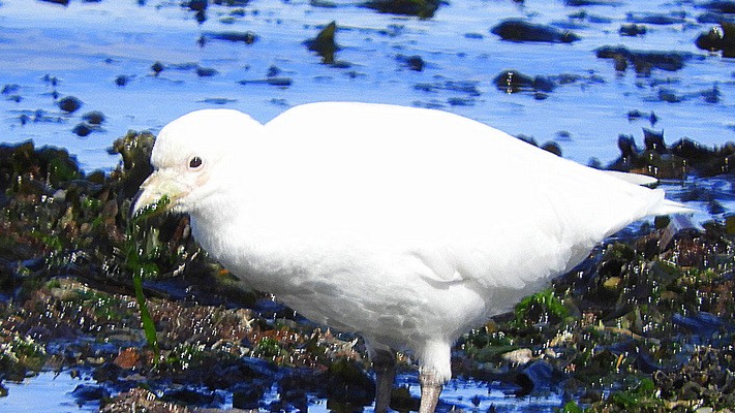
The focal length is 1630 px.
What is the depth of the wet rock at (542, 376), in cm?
599.2
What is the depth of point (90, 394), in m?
5.617
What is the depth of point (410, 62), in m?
10.016
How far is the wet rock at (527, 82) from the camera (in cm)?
973.4
